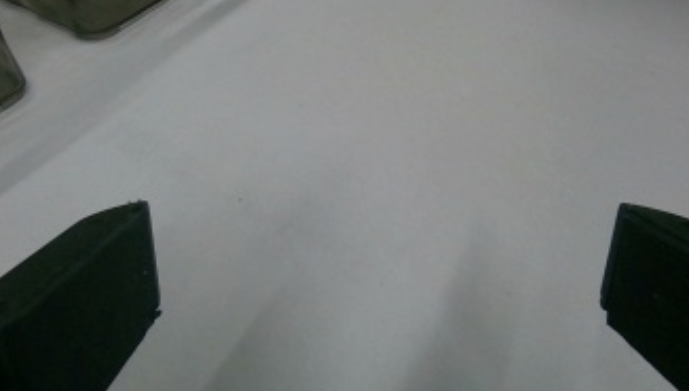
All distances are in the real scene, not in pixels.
the spot at pixel (652,301) to the spot at pixel (639,201) dist: 4.7 inches
direct distance the spot at pixel (354,49)–the spot at pixel (161,157): 4.0 inches
the spot at pixel (354,49) minus the spot at pixel (94,153) depth: 2.1 inches
deeper object, the spot at pixel (514,144) vs the spot at pixel (652,301): The spot at pixel (514,144)
closest between the spot at pixel (161,157) and the spot at pixel (127,20): The spot at pixel (161,157)
depth at the spot at pixel (639,201): 6.8 inches
